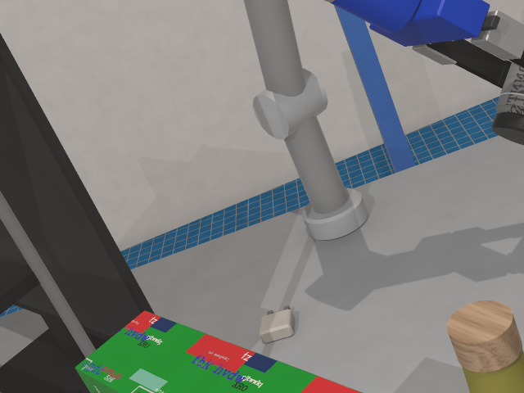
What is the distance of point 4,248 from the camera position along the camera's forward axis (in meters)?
0.992

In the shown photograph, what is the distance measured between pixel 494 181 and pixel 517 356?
2.450ft

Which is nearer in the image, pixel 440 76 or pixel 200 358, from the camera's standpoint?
pixel 200 358

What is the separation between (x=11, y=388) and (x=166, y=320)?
69.6 cm

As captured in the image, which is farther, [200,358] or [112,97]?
[112,97]

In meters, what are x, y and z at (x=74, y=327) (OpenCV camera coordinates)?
(-0.149, 0.104, 0.642)

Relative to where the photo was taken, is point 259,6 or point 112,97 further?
point 112,97

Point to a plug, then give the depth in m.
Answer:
(277, 325), 0.946 m

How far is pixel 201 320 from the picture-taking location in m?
1.058

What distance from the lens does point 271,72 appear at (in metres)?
1.008

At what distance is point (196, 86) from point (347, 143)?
0.613 meters

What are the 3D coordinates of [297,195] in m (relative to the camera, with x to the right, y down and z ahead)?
(0.132, -0.005, 2.987)

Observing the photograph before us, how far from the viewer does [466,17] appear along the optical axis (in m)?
0.630

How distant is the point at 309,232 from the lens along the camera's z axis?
1127mm

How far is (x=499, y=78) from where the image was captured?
75.2 centimetres

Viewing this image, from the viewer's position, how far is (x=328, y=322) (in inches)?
37.10

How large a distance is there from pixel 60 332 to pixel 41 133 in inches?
16.72

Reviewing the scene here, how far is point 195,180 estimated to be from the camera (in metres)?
3.078
